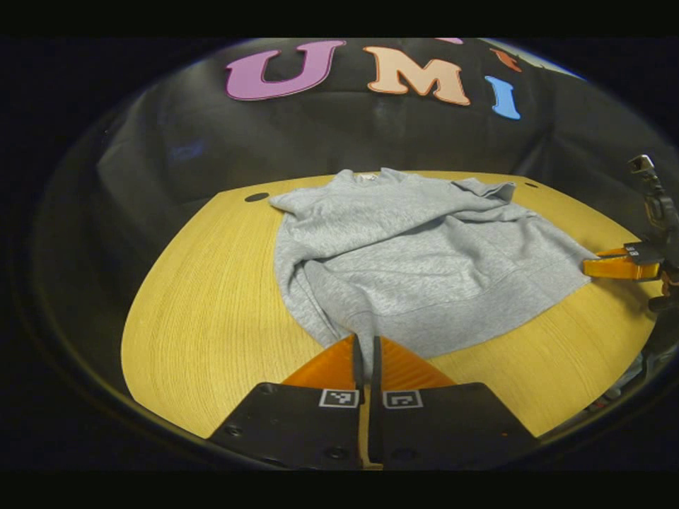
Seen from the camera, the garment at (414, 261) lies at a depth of 0.22 meters.
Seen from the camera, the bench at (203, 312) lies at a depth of 0.19 meters.
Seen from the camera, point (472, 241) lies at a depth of 0.22 meters.
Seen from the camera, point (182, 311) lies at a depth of 0.19 meters.
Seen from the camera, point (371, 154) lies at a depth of 0.63 meters.
